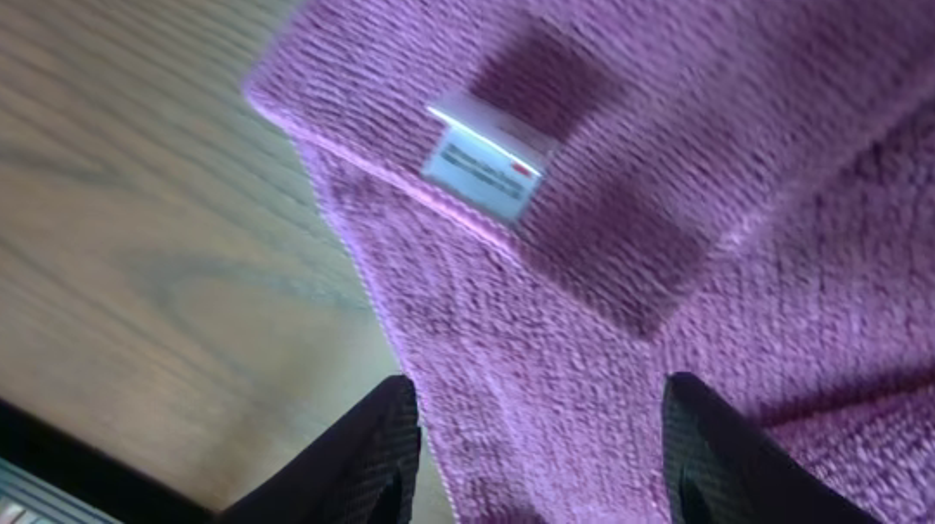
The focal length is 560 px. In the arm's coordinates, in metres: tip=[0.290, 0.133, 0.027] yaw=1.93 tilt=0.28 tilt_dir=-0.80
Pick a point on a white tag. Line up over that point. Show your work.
White tag: pixel (490, 158)
Spot straight below the gripper: (573, 294)
Error right in the image ≈ -0.017 m
Error up in the image ≈ 0.031 m
Image right, in the arm's axes = (cos(yaw), sin(yaw)) = (cos(1.93), sin(1.93)) = (-0.352, 0.936)
Image up, in the arm's axes = (-sin(yaw), cos(yaw)) = (-0.936, -0.352)
Move = error right · image right + error up · image up = -0.017 · (-0.352, 0.936) + 0.031 · (-0.936, -0.352) = (-0.023, -0.027) m
Target = tip + move = (0.290, 0.133) + (-0.023, -0.027) = (0.267, 0.106) m
Distance to move = √((-0.023)² + (-0.027)²) = 0.035 m
Lined up before the move (within 0.02 m)? 0.035 ≥ 0.02, so no
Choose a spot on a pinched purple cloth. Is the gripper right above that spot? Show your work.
Pinched purple cloth: pixel (799, 66)
Spot straight below the gripper: (573, 294)
Error right in the image ≈ 0.035 m
Error up in the image ≈ 0.052 m
Image right, in the arm's axes = (cos(yaw), sin(yaw)) = (cos(1.93), sin(1.93)) = (-0.352, 0.936)
Image up, in the arm's axes = (-sin(yaw), cos(yaw)) = (-0.936, -0.352)
Move = error right · image right + error up · image up = 0.035 · (-0.352, 0.936) + 0.052 · (-0.936, -0.352) = (-0.061, 0.014) m
Target = tip + move = (0.290, 0.133) + (-0.061, 0.014) = (0.229, 0.147) m
Distance to move = √((-0.061)² + 0.014²) = 0.063 m
Lined up (within 0.02 m)? 0.063 ≥ 0.02, so no
